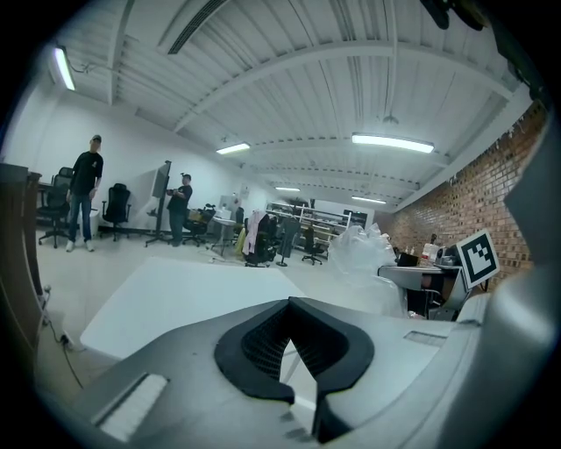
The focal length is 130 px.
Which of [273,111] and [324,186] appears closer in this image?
[273,111]

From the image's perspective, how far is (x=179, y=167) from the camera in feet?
9.128

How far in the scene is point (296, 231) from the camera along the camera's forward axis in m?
3.065

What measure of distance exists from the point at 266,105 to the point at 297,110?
523mm

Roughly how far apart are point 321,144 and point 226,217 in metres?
2.960

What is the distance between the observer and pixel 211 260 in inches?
92.51

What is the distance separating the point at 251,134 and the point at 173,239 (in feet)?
9.792

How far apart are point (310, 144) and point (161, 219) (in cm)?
400.5

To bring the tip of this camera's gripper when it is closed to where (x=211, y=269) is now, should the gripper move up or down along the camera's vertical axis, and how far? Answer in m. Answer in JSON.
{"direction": "down", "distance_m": 0.179}

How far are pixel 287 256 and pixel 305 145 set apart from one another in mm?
2538

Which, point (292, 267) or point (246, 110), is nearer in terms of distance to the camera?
point (246, 110)

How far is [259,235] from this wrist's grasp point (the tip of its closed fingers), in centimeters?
190.3

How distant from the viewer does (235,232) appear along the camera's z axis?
4.173 metres

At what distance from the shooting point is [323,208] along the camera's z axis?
4.887m

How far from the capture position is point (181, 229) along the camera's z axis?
8.364 feet

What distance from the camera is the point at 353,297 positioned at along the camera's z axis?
6.861 ft

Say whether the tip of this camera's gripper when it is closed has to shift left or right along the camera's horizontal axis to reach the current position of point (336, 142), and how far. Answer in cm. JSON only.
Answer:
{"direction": "right", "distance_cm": 101.5}

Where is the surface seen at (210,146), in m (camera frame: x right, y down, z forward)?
(-2.176, -2.404, 3.335)

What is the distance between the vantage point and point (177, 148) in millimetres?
2588

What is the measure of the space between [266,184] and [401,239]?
204.76 inches

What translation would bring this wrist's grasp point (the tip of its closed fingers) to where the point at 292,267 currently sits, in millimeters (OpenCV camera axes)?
(214, 941, 3077)

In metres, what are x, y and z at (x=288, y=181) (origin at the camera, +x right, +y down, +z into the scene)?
(0.219, -1.800, 5.144)

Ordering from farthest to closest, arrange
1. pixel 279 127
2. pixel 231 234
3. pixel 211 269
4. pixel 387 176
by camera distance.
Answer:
pixel 231 234 > pixel 387 176 > pixel 279 127 > pixel 211 269

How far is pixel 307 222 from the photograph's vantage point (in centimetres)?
489.7

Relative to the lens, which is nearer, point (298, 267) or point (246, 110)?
point (246, 110)

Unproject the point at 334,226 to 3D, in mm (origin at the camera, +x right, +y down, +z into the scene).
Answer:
(1873, -5, 4684)

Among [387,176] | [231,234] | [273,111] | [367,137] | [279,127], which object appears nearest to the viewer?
[367,137]
